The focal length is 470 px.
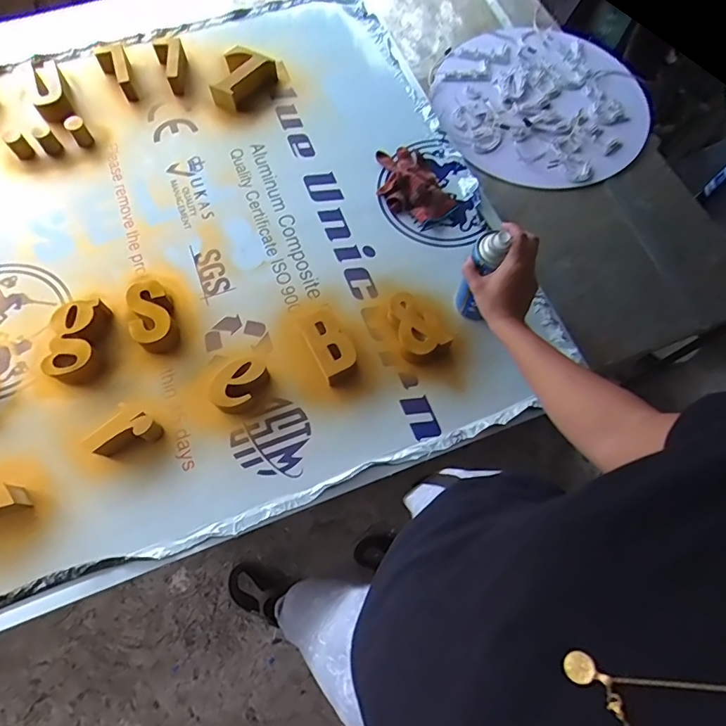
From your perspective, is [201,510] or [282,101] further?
[282,101]

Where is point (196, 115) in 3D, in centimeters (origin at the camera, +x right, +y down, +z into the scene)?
(-35.5, -52.9, 100.0)

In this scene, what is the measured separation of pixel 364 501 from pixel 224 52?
121.2 cm

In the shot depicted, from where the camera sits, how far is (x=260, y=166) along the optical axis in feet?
3.081

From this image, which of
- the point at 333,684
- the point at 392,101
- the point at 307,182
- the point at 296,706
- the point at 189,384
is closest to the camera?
the point at 333,684

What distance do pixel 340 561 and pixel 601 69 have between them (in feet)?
4.887

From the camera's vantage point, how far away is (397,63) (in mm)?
1084

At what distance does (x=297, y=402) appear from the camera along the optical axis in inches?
29.06

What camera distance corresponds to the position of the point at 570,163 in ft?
3.191

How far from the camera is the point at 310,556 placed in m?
1.400

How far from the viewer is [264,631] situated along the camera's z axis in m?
1.301

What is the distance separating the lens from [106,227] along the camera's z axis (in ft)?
2.859

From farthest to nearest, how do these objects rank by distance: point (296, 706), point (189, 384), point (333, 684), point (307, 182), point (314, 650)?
1. point (296, 706)
2. point (307, 182)
3. point (189, 384)
4. point (314, 650)
5. point (333, 684)

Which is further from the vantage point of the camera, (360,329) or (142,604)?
(142,604)

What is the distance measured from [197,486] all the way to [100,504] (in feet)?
0.452

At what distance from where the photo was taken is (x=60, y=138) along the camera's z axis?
0.942 meters

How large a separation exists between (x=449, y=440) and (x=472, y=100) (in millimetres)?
823

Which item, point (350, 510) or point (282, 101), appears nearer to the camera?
point (282, 101)

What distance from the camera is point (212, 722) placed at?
1.239m

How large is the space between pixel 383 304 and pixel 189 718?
4.070ft

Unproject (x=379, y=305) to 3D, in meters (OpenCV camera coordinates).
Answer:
(0.027, -0.095, 0.776)

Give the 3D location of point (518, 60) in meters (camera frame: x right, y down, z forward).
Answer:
(0.385, -0.746, 1.159)

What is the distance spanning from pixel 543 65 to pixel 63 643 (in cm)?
199.9
